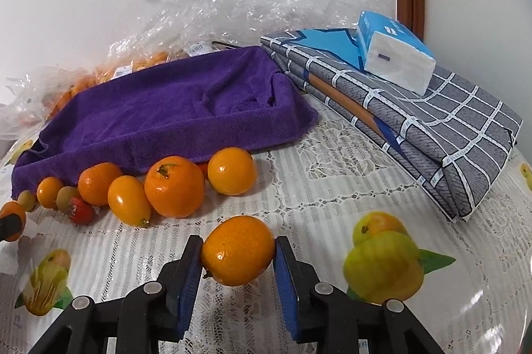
The real width of the large orange at pixel (175, 182) is roughly 41 mm.
Along the camera's viewing axis, the large orange at pixel (175, 182) is 149 mm out.
The estimated depth of the grey checked cloth from the camera is 140 mm.
